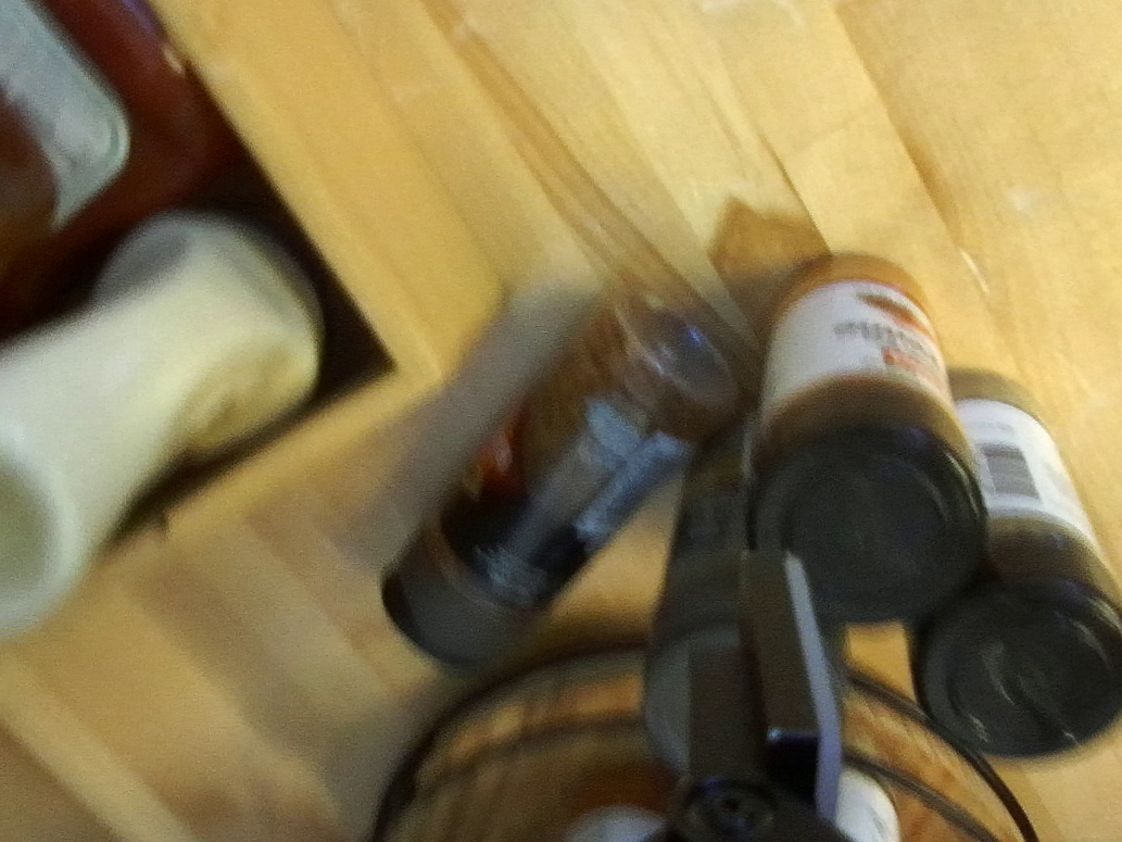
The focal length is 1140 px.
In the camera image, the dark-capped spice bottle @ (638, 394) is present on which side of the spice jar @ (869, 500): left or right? left
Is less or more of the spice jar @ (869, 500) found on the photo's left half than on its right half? less
